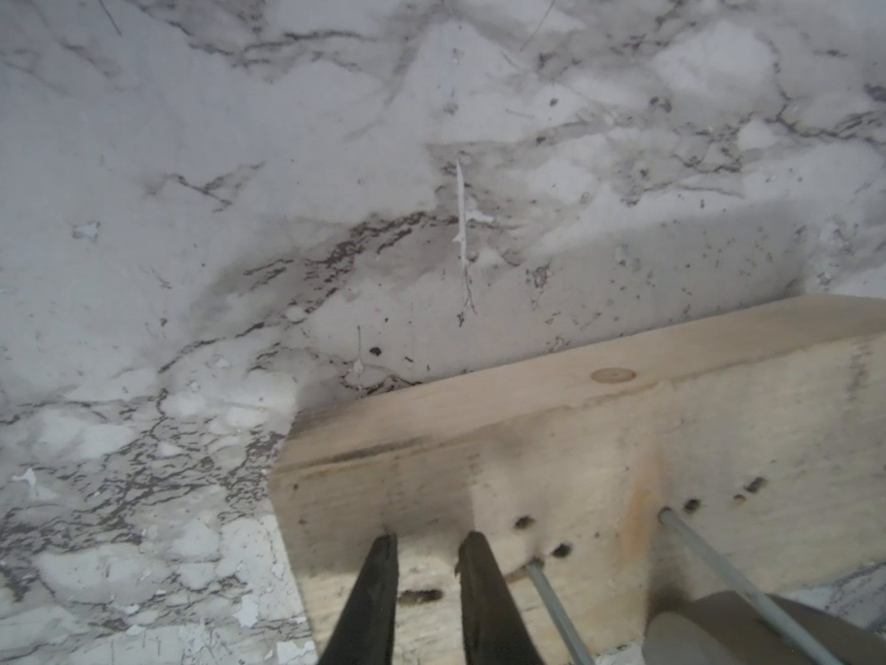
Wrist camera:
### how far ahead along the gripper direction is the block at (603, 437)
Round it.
0.01 m more.

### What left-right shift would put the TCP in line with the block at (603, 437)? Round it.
That's 0.05 m right.

